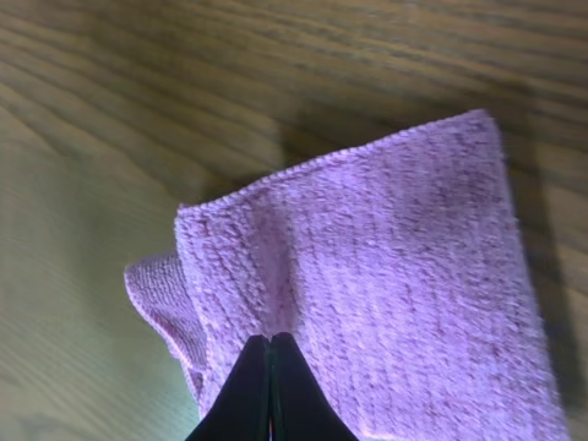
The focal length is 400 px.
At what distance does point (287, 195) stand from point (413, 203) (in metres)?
0.051

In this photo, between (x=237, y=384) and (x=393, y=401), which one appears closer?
(x=237, y=384)

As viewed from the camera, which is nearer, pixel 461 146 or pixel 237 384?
pixel 237 384

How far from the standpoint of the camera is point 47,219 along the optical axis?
0.241m

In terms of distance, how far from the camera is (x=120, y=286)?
0.229m

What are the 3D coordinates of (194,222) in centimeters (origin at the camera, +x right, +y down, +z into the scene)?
(-4.2, 0.1, 16.4)

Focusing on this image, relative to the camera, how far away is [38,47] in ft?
0.720

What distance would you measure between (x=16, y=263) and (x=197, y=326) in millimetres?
161

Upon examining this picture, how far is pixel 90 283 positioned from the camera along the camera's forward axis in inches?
9.36

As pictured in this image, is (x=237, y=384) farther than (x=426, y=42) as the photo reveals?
No

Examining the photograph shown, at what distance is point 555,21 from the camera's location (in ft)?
0.463

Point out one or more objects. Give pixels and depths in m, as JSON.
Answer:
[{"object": "cloth", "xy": [391, 270], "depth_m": 0.164}]

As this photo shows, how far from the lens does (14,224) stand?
0.830ft

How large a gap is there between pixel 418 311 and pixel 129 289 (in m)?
0.138

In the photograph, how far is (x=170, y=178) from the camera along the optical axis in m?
0.204

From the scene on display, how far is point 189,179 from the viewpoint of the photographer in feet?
0.657

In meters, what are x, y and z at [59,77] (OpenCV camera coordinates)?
(-0.135, -0.082, 0.218)

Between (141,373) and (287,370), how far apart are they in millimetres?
197
